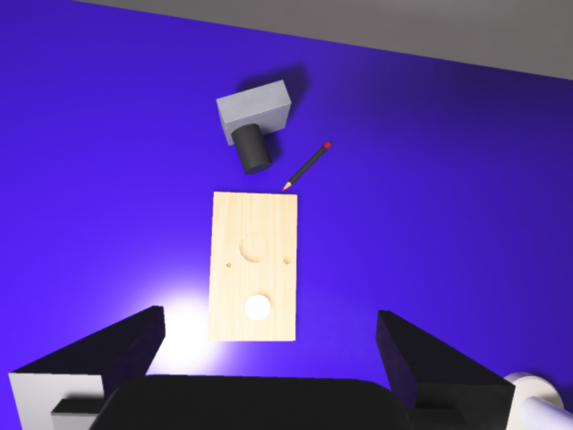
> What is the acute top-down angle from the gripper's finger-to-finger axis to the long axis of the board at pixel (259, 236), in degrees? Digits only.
90
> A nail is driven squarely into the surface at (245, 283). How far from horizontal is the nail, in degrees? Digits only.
90
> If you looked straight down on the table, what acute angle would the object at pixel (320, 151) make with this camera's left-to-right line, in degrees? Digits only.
46
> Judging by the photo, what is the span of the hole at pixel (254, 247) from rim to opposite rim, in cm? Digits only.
4
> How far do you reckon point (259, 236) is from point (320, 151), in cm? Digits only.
14
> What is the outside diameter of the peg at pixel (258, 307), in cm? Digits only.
3
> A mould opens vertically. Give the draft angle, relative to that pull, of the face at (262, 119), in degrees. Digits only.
0
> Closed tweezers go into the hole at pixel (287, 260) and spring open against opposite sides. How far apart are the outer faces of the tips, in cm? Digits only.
1
